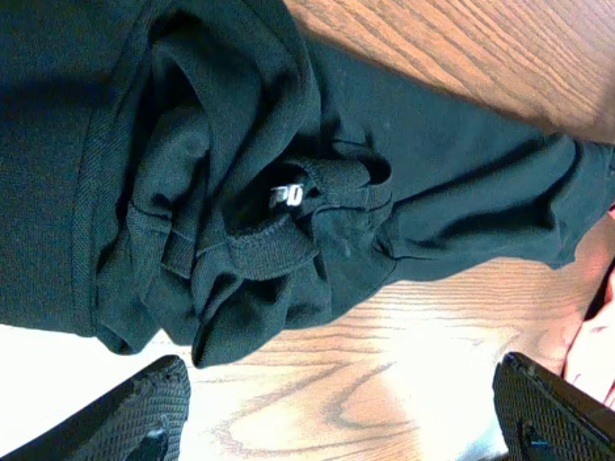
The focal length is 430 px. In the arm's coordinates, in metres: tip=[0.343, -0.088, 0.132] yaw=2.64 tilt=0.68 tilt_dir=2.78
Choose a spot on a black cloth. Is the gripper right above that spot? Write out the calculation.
Black cloth: at (127, 105)
Where the gripper would land: (178, 235)
Error right in the picture ≈ -0.004 m
Error up in the picture ≈ 0.048 m
Picture right, in the arm's axes = (cos(yaw), sin(yaw)) = (cos(2.64), sin(2.64)) = (-0.877, 0.481)
Picture up, in the arm's axes = (-sin(yaw), cos(yaw)) = (-0.481, -0.877)
Move = error right * picture right + error up * picture up = -0.004 * (-0.877, 0.481) + 0.048 * (-0.481, -0.877) = (-0.020, -0.044) m
Target = tip + move = (0.343, -0.088) + (-0.020, -0.044) = (0.323, -0.132) m
Distance to move = sqrt((-0.020)^2 + (-0.044)^2) = 0.048 m
Lined up (within 0.02 m)? 0.048 >= 0.02, so no
